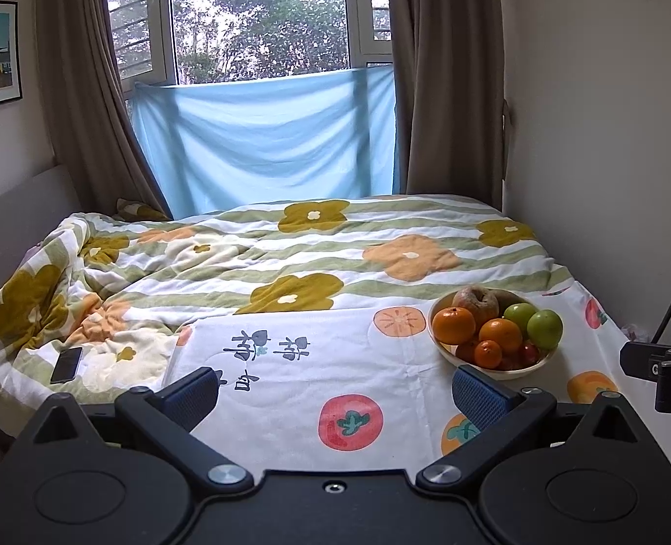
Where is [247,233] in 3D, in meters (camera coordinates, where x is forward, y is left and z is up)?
(1.339, 0.331, 0.149)

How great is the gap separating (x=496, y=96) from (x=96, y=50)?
6.099ft

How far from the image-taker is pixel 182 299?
3.290ft

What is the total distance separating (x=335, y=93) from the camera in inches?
62.65

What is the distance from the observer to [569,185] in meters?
1.10

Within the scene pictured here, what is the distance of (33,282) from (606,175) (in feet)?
5.80

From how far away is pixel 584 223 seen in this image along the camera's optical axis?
1.05 metres

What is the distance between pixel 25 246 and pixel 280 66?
1.38 meters

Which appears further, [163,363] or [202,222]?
[202,222]

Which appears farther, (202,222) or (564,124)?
(202,222)

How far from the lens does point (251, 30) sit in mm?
1422

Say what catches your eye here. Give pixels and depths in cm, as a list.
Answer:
- bowl (443, 348): 45.3 cm
- flowered quilt (252, 261): 117.3 cm
- phone (67, 364): 73.9 cm

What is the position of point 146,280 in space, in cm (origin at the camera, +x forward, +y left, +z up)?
(109.8, 62.8, -2.2)

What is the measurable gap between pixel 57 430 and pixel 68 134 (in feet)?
6.39

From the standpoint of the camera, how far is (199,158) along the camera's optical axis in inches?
65.97

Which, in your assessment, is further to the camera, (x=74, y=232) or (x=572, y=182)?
(x=572, y=182)

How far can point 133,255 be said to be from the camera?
1179mm

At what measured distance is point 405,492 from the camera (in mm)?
57
